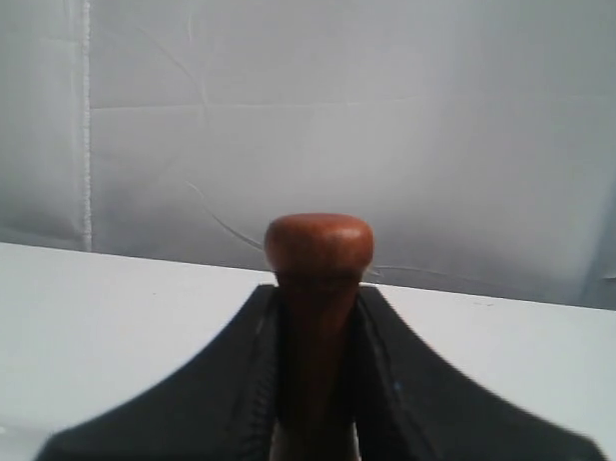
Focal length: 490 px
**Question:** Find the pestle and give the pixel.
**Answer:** x=320, y=244

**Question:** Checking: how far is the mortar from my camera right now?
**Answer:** can't see any mortar

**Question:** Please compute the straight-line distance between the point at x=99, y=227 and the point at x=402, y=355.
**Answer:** 60.0 centimetres

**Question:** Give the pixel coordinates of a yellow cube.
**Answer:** can't see any yellow cube

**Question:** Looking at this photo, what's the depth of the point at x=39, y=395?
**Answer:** 36.1 centimetres

